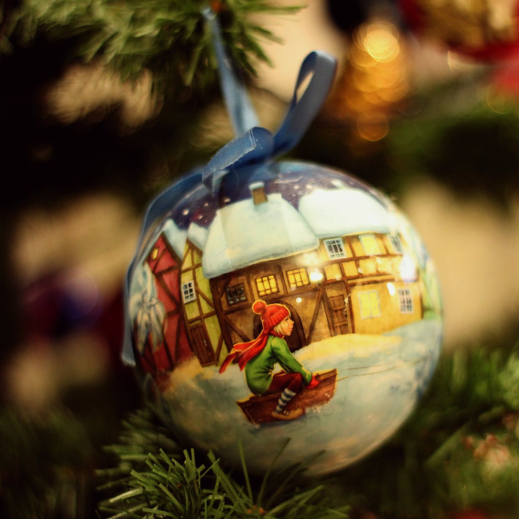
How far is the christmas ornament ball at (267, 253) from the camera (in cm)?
39.1
